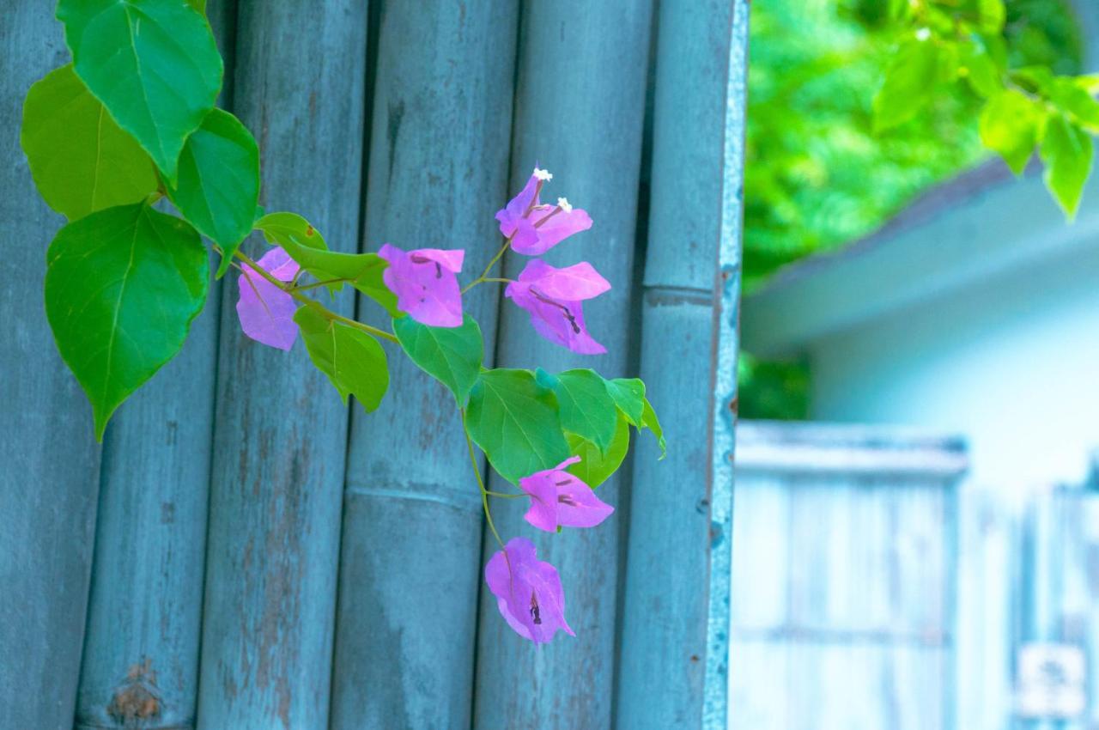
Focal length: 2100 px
the pink-purple flower at x=528, y=592 how wide
(in centimeters) Answer: 3.0
The green bract-like leaf at x=122, y=298: how wide in centimeters? Answer: 5.8
Which lies at the greater depth: the green bract-like leaf at x=122, y=298 or the pink-purple flower at x=528, y=592? Answer: pink-purple flower
